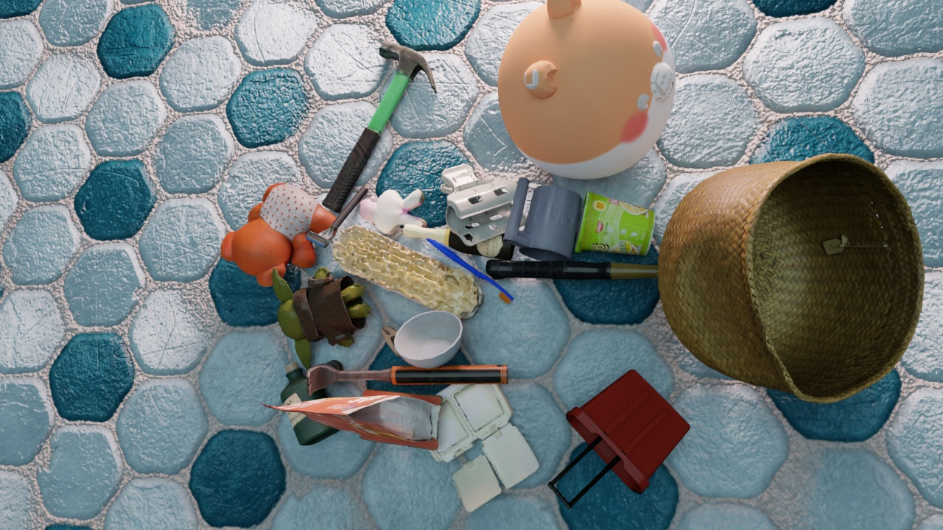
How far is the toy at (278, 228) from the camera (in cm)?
116.0
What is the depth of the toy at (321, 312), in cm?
111.2
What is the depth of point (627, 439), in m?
0.892
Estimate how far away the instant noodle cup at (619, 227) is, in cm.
104.0
